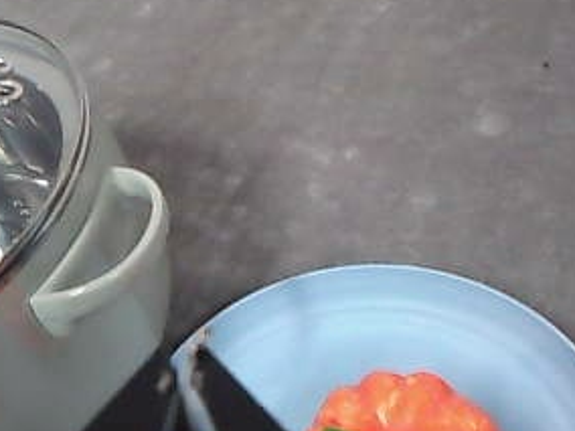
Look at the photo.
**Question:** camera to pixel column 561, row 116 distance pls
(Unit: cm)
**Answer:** 50.8 centimetres

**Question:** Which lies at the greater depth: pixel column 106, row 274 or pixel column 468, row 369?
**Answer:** pixel column 468, row 369

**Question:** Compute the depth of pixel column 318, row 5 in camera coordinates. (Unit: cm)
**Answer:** 62.9 centimetres

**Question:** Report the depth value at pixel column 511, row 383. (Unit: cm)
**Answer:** 39.9 centimetres

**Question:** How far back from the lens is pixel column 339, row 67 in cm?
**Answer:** 57.9 centimetres

